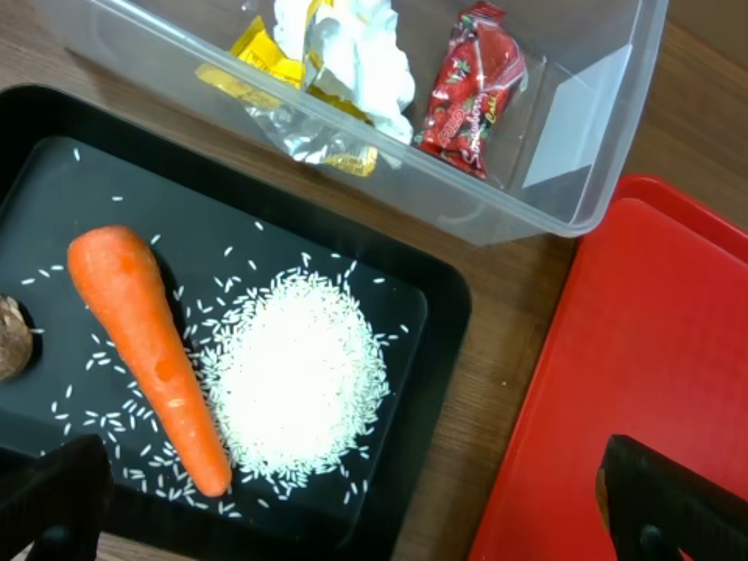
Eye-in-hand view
Determine the axial distance between the fingertips and the red wrapper.
27.8cm
Is the red wrapper right of the gripper or left of it?
right
The black tray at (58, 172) or the carrot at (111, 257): which one is nearer the fingertips?
the carrot
